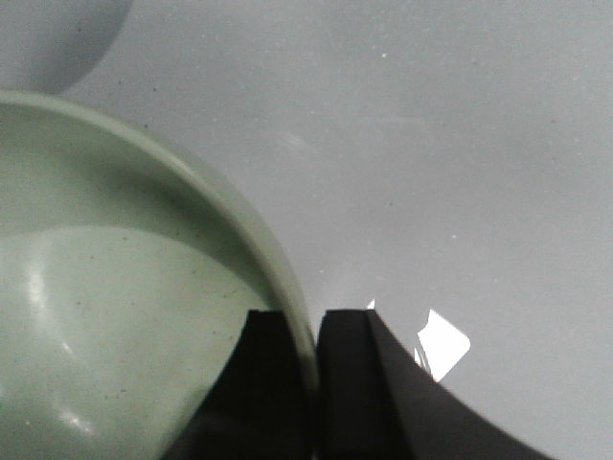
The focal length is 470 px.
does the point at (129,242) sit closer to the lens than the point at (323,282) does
Yes.
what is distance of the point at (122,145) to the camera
13.3 cm.
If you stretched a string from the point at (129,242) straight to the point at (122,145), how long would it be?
3.2 cm.
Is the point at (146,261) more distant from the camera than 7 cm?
Yes.
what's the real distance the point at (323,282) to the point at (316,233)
1.8 cm.
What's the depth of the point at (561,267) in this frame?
16.4 cm.
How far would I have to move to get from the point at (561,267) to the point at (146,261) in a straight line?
13.9 cm.
